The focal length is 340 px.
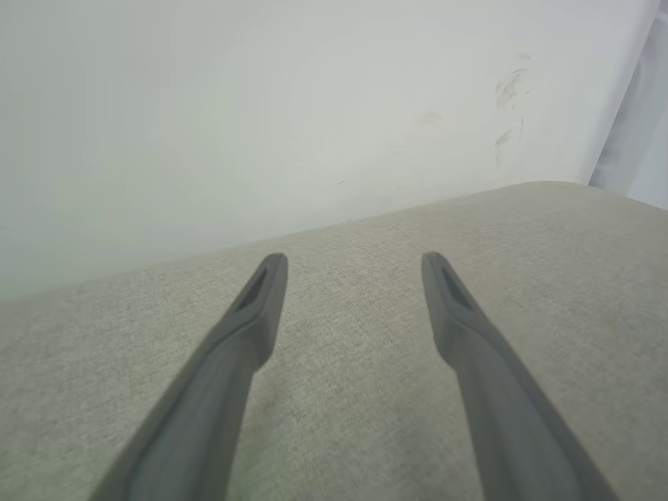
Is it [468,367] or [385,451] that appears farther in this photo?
[385,451]

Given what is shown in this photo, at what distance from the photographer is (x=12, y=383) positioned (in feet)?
0.513

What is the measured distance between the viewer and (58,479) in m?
0.121

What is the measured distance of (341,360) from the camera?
0.167 meters

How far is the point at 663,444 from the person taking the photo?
12.6cm

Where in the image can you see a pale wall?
(201, 104)

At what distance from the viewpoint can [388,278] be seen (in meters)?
0.230

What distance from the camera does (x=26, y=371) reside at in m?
0.163

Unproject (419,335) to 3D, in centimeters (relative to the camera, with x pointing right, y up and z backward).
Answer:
(4.5, -4.5, -18.1)

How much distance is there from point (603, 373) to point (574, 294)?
71 millimetres

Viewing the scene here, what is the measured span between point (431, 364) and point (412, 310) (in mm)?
40

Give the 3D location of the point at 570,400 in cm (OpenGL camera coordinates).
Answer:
(10.6, -6.8, -14.4)

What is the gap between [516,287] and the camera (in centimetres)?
22.4

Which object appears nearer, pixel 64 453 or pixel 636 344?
pixel 64 453

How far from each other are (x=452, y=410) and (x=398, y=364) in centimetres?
3.2

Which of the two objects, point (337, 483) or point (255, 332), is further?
point (337, 483)

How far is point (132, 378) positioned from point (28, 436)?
3.8 cm

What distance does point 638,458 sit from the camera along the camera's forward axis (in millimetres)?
122
